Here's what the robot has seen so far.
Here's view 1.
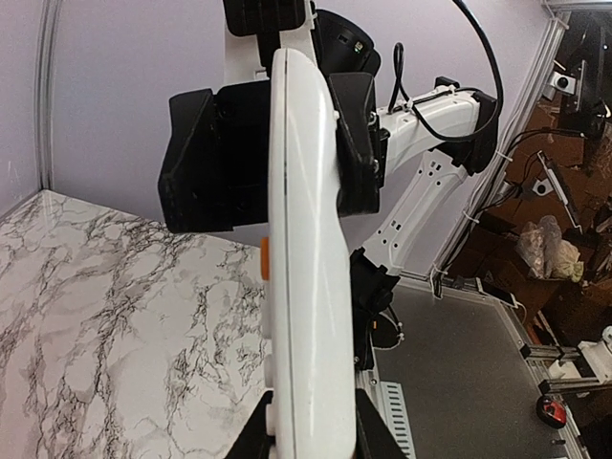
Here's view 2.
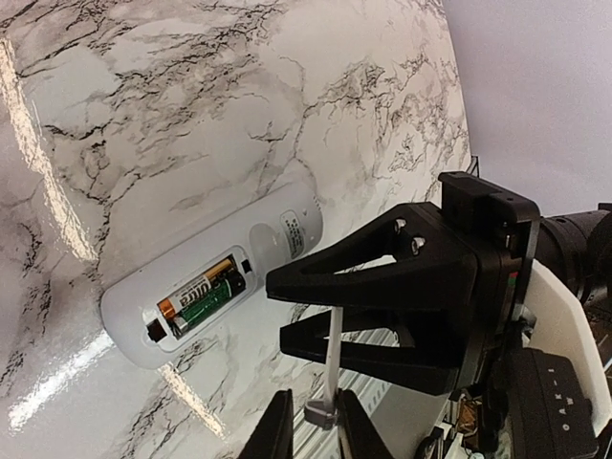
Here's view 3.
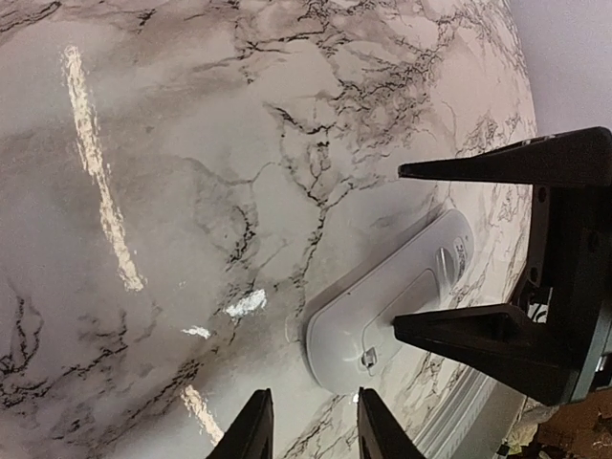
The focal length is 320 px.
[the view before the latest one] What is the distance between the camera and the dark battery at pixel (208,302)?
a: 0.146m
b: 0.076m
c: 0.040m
a
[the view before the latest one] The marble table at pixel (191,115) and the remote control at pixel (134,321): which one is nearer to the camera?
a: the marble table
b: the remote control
b
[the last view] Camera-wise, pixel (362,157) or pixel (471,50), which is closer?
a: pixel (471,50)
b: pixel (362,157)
b
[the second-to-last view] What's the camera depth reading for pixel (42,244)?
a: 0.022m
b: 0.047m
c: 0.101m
c
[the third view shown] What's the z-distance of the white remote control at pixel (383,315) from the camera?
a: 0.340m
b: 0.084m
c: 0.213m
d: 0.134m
d
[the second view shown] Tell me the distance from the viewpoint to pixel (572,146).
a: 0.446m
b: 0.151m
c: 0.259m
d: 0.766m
a
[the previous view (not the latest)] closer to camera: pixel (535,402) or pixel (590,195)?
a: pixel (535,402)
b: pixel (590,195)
a
